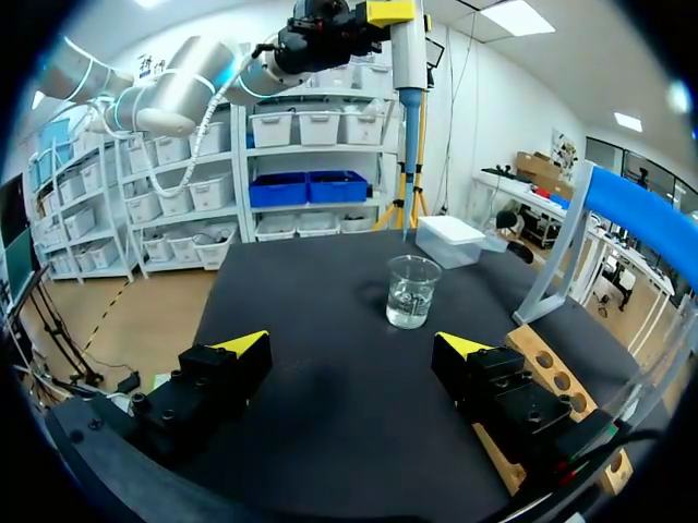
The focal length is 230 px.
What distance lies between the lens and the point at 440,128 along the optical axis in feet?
6.774

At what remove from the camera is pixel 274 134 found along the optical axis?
1309 mm

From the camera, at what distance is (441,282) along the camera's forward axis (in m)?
0.394

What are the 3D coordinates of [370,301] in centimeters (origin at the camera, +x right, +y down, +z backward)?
(2.5, 7.2, -34.7)

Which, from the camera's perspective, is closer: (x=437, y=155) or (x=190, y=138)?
(x=190, y=138)

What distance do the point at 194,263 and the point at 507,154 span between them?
12.553 feet

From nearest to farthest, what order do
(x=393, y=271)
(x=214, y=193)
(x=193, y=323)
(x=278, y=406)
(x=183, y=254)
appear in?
(x=278, y=406) → (x=393, y=271) → (x=193, y=323) → (x=214, y=193) → (x=183, y=254)

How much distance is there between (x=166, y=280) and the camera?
1.547 m

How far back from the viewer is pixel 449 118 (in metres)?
2.034

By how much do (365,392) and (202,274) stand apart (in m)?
1.982

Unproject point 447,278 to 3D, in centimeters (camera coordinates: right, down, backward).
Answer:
(17.5, 4.5, -40.4)

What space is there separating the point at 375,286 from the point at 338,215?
5.946 feet

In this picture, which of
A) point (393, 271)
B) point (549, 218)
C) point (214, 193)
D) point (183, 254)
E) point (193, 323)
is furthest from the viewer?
point (549, 218)

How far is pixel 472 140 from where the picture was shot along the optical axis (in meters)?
2.228

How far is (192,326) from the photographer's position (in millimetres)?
1162

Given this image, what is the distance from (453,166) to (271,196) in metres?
1.985

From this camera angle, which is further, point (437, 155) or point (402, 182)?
point (437, 155)

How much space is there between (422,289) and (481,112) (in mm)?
2933

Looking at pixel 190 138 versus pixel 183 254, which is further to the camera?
pixel 183 254

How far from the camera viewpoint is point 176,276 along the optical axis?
162.0cm

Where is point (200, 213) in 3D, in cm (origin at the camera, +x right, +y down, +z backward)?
(-116.3, -31.4, -144.5)

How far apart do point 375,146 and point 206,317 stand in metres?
1.562

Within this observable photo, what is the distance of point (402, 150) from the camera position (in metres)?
1.533
